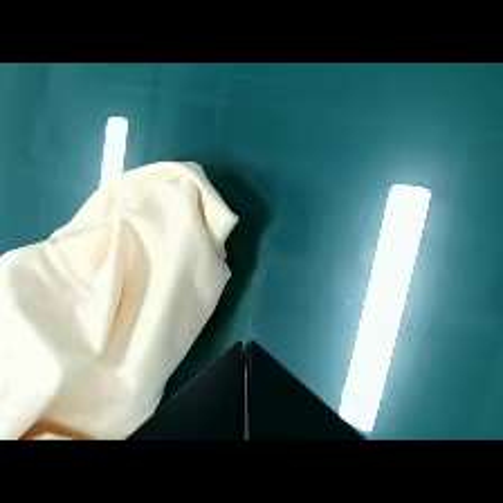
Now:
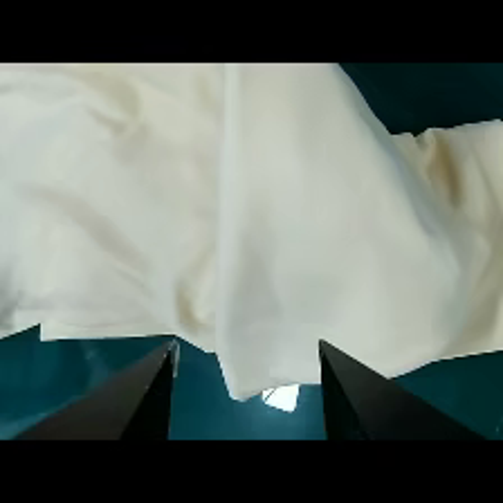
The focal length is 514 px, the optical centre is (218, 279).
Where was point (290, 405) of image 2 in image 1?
out of view
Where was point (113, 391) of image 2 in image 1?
on the gripper
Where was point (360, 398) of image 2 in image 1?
on the gripper
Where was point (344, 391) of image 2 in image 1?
on the gripper
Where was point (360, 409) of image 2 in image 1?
on the gripper
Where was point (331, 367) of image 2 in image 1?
on the gripper
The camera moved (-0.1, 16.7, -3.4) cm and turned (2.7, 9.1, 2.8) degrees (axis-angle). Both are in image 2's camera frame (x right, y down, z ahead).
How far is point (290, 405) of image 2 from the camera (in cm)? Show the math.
Match in image 1: out of view, so can't triangulate
Estimated depth ~ 35.3 cm
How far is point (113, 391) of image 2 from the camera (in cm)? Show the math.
Match in image 1: it moves with the camera, so can't triangulate
Estimated depth ~ 12.8 cm
